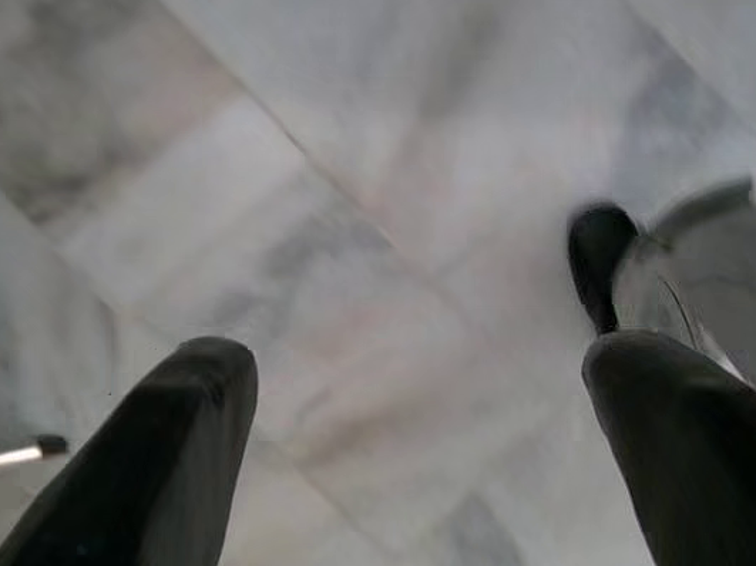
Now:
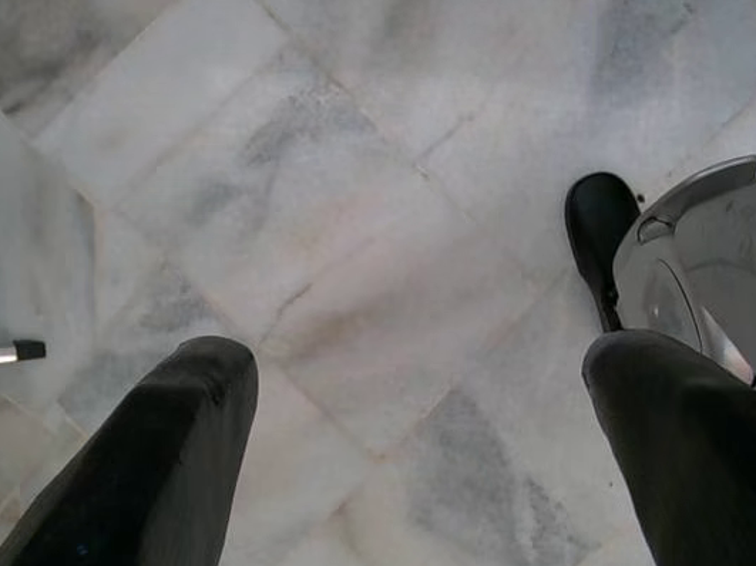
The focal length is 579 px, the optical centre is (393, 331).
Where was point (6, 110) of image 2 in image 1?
[33, 219]
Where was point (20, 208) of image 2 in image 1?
[44, 311]
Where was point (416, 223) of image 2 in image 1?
[433, 337]
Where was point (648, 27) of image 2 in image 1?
[659, 158]
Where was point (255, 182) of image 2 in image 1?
[275, 294]
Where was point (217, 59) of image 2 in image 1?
[238, 177]
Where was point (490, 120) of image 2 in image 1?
[505, 241]
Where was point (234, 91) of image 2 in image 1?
[254, 208]
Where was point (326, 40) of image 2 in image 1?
[345, 162]
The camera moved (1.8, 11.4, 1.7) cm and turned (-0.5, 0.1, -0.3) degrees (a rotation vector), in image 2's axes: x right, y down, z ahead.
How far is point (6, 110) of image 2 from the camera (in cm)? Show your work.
Match in image 1: (33, 219)
Lens distortion: small
With the camera's turn undone = (33, 219) rotated by (0.5, -0.1, 0.3) degrees = (32, 212)
Shift in y = 212 - 110 = 102 px
Pixels from centre = 212 - 331 = -119 px
Depth = (focal length · move down - pixels from centre · move ahead) / shift = (579 · 11.4 - (-119) · 1.7) / 102 = (6600.6 - (-202.3)) / 102 = 6802.9 / 102 = 66.7 cm
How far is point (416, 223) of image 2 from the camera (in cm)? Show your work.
Match in image 1: (433, 337)
Lens distortion: small
With the camera's turn undone = (433, 337) rotated by (0.5, -0.1, 0.3) degrees = (432, 332)
Shift in y = 332 - 223 = 109 px
Pixels from centre = 332 - 331 = 1 px
Depth = (focal length · move down - pixels from centre · move ahead) / shift = (579 · 11.4 - 1 · 1.7) / 109 = (6600.6 - 1.7) / 109 = 6598.9 / 109 = 60.5 cm
